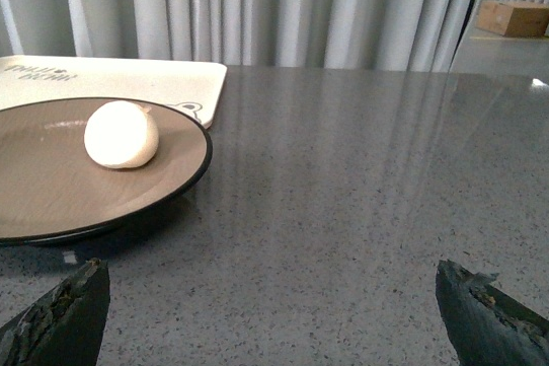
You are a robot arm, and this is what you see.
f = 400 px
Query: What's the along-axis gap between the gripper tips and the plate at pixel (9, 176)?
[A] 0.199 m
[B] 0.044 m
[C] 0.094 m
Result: A
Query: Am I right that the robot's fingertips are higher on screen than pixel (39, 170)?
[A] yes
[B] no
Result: B
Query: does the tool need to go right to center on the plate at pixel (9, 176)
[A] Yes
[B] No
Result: B
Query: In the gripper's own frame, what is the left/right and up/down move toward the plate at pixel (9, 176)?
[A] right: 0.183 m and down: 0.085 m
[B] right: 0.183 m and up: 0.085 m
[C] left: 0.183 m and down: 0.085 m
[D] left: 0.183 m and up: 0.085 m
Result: C
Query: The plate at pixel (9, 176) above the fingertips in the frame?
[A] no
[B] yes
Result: B
